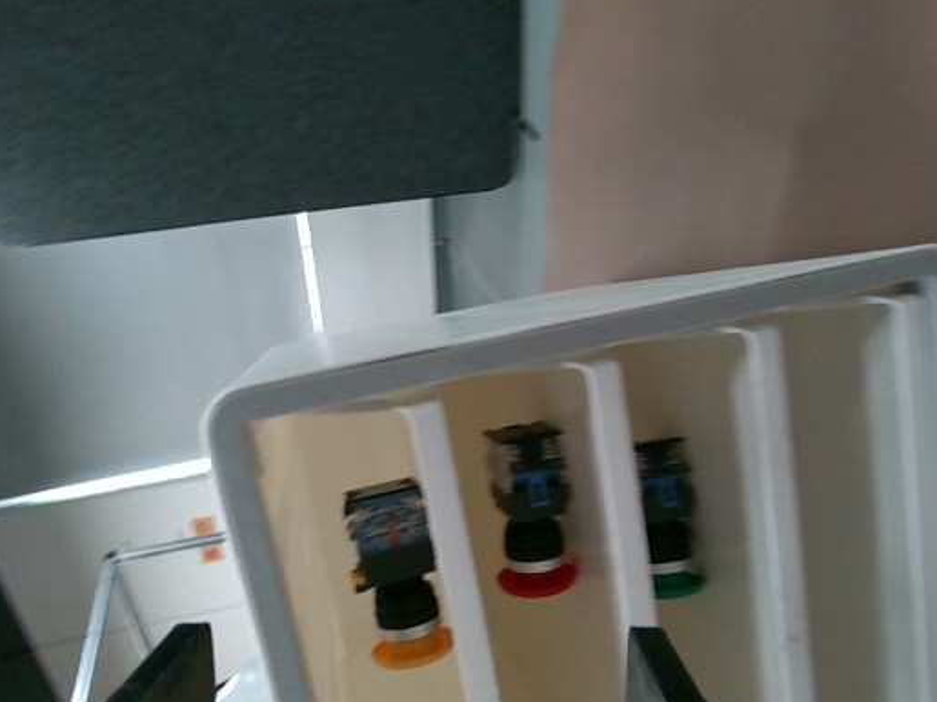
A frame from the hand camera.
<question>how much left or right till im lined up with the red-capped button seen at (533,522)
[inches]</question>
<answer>1.7 right</answer>
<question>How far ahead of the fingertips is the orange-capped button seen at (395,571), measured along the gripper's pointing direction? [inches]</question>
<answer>5.3</answer>
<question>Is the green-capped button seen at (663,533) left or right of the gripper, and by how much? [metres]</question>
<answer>0.109 right</answer>
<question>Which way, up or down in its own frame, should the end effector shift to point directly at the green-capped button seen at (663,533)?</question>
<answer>down</answer>
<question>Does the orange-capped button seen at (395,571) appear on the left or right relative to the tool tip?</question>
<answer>left</answer>
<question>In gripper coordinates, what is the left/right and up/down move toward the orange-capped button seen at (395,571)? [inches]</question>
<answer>0.8 left / 0.9 down</answer>
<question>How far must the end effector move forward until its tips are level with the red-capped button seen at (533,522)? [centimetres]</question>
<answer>16.4</answer>
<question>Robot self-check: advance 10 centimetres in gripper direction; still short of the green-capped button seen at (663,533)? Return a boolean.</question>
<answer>True</answer>
